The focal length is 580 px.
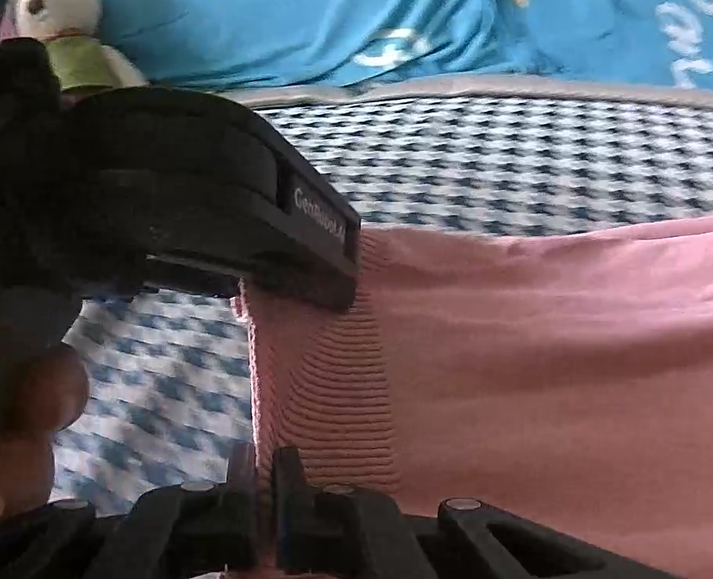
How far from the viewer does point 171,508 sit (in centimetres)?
8.4

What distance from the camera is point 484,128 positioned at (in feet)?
1.48

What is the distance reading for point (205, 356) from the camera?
0.983ft

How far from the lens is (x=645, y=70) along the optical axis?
1.495 ft

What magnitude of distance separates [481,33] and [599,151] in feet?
0.56

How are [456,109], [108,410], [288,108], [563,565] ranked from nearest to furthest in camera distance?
[563,565]
[108,410]
[456,109]
[288,108]

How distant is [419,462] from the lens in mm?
182

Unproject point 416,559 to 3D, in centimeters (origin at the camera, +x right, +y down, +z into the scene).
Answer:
(0.9, 3.6, 7.3)

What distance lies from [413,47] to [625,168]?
24.1cm

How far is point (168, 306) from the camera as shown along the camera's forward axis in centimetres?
34.1

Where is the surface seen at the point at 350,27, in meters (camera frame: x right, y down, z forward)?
(0.002, -0.255, 0.534)

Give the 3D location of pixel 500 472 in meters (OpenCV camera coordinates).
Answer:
(0.048, 0.058, 0.179)

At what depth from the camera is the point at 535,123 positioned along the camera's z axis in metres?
0.45

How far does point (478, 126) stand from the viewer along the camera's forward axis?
452 mm

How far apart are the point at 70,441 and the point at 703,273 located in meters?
0.33

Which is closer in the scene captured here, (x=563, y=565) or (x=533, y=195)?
(x=563, y=565)

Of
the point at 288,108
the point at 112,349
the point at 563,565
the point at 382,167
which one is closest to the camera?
the point at 563,565

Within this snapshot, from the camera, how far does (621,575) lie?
0.07 meters

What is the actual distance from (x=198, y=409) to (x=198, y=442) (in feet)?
0.07

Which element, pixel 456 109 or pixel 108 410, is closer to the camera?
pixel 108 410

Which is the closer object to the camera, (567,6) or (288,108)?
(567,6)

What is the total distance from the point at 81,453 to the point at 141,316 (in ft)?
0.34

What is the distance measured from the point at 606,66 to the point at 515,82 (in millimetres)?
88
